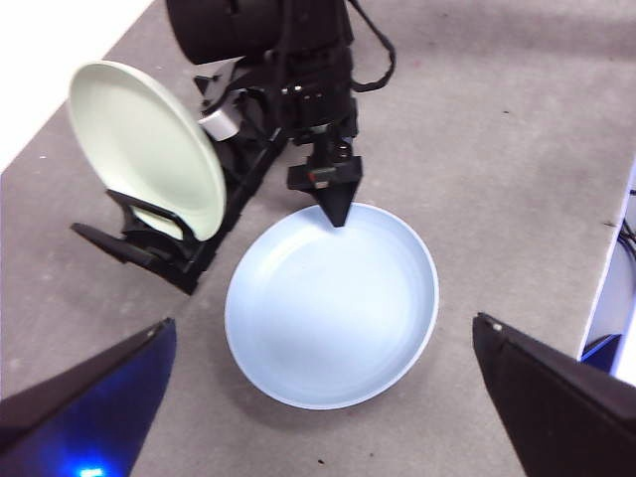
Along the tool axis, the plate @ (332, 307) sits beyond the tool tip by 0.265 metres.
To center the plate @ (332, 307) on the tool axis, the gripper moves 0.006 metres to the right and 0.140 metres down.
